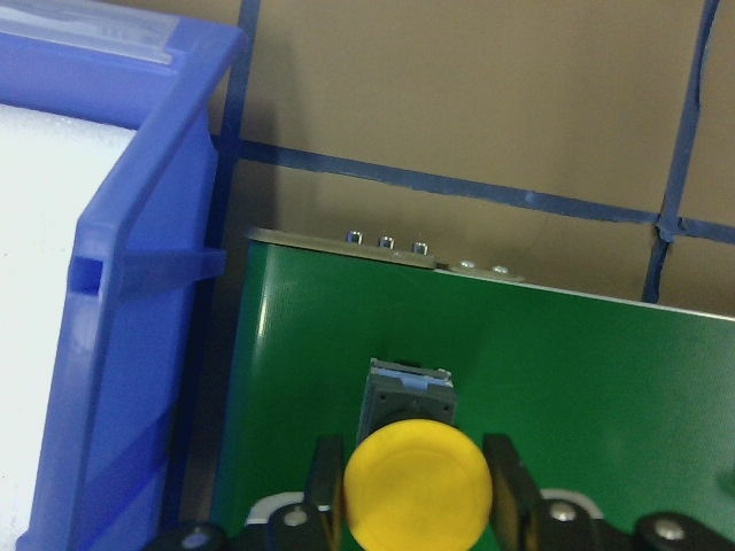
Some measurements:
fingertips—the yellow button distance?
Answer: 1.4 cm
